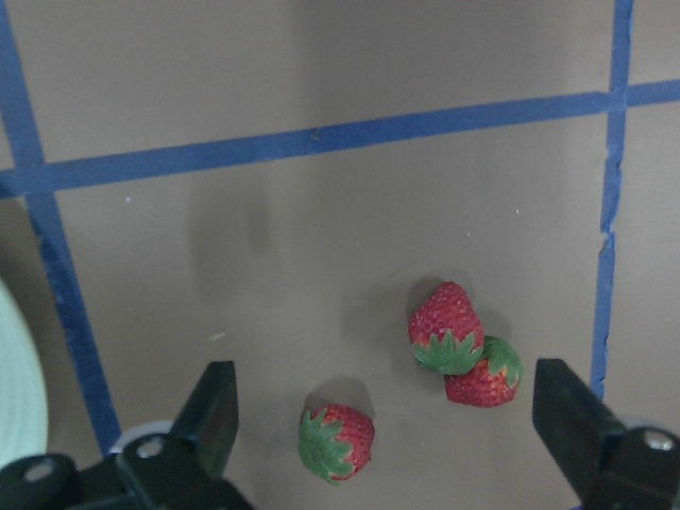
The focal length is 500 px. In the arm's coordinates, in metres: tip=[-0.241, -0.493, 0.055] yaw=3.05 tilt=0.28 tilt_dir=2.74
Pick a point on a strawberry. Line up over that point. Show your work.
Strawberry: pixel (336, 435)
Spot straight below the gripper: (340, 304)
Offset right in the picture ≈ -0.008 m
Offset up in the picture ≈ -0.048 m
Picture right, in the arm's axes = (cos(yaw), sin(yaw)) = (cos(3.05), sin(3.05)) = (-0.996, 0.091)
Picture up, in the arm's axes = (-sin(yaw), cos(yaw)) = (-0.091, -0.996)
Move = offset right × picture right + offset up × picture up = -0.008 × (-0.996, 0.091) + (-0.048) × (-0.091, -0.996) = (0.012, 0.047) m
Target = tip + move = (-0.241, -0.493) + (0.012, 0.047) = (-0.229, -0.446) m
Distance to move = √(0.012² + 0.047²) = 0.049 m
Lined up to begin with (within 0.02 m)? 0.049 ≥ 0.02, so no
